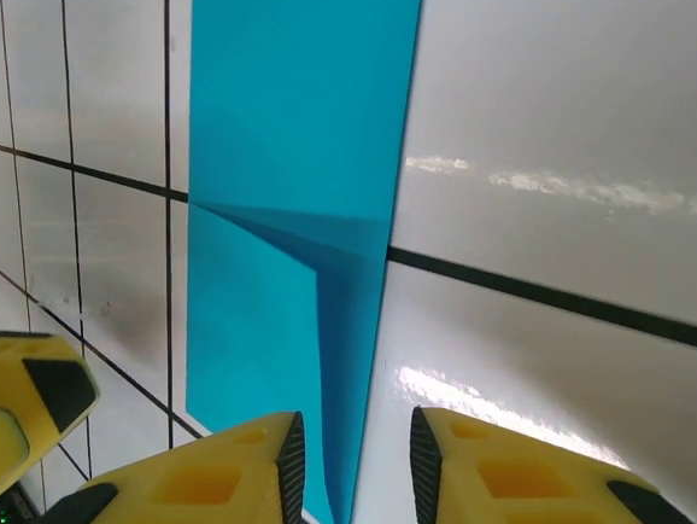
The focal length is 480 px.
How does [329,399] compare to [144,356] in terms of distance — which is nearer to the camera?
[329,399]

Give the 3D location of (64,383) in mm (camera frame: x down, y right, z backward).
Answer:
(42, -97, -162)

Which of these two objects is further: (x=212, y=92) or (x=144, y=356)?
(x=144, y=356)

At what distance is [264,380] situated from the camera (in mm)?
166

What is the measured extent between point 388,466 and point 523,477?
0.069 metres

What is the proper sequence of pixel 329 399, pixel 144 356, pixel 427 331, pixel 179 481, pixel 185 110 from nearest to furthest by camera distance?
pixel 179 481 < pixel 427 331 < pixel 329 399 < pixel 185 110 < pixel 144 356

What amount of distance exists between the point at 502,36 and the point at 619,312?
59 mm

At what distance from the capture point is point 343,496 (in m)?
0.147

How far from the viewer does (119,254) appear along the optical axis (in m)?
0.229

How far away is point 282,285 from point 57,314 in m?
0.225

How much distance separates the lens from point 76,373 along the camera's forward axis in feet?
0.530

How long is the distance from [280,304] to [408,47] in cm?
8.5

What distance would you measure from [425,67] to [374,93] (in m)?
0.015

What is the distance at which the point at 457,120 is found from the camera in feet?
0.346

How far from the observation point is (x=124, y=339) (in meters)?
0.239

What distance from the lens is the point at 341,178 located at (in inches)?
5.11

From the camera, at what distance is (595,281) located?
9.2 cm

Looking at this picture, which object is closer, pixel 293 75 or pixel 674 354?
pixel 674 354

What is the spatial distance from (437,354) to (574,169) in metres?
0.053

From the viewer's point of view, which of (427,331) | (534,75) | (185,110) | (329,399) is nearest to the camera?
(534,75)

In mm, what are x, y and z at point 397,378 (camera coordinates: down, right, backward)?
(31, 13, -127)

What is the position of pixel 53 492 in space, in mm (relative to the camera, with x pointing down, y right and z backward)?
(178, -229, -367)

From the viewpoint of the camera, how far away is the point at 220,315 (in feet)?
0.585
